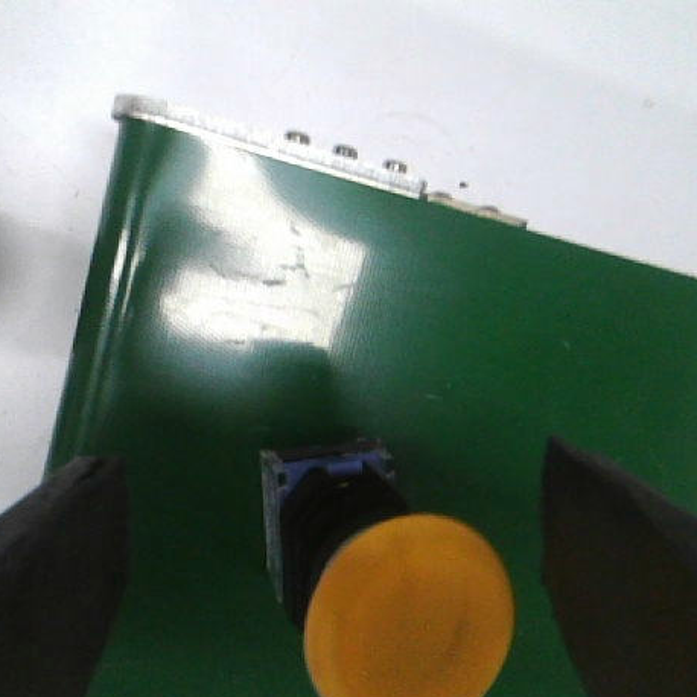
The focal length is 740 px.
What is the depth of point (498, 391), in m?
0.213
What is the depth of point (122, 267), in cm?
18.6
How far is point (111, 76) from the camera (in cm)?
24.5
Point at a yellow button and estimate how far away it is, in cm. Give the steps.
Pixel: (410, 617)
Edges: (306, 622), (513, 622)
Size in the image = 513 - 306 = 207 px
Physical size ≈ 4.1 cm
Distance = focal length * physical size / size in the image = 740 * 4.1 / 207 = 14.7 cm
